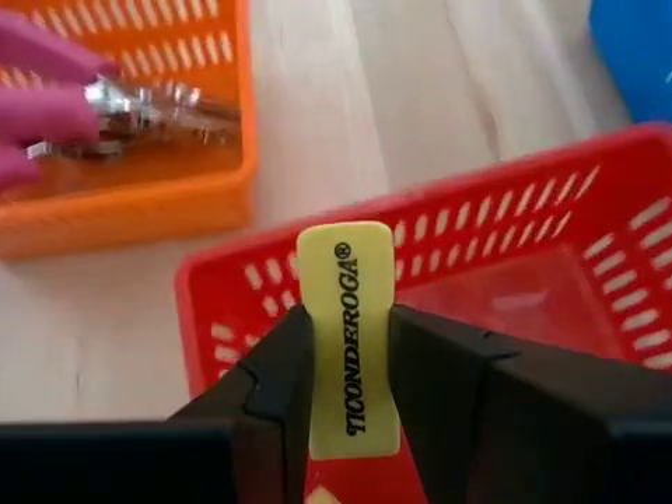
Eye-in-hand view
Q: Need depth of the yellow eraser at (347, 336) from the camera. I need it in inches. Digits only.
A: 3.9
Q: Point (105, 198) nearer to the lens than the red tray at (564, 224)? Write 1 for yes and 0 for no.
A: 1
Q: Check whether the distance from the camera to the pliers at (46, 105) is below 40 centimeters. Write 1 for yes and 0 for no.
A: 1
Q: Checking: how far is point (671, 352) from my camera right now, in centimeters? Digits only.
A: 15.6
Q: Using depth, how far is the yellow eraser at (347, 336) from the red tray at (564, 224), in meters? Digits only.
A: 0.112
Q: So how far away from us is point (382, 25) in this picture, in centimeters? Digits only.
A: 23.5
